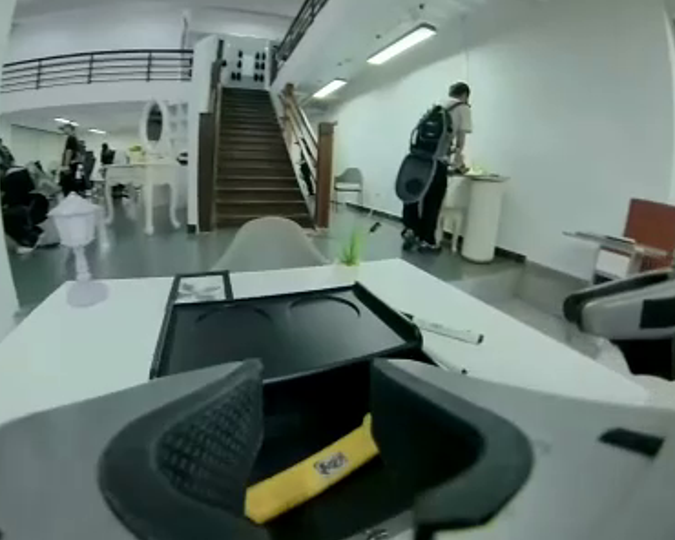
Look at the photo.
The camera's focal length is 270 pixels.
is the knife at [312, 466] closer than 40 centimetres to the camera Yes.
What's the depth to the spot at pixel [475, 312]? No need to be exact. Roughly 48 centimetres.
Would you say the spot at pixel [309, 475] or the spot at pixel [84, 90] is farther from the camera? The spot at pixel [84, 90] is farther.
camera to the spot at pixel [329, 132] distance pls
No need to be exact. Somewhere near 302 centimetres.
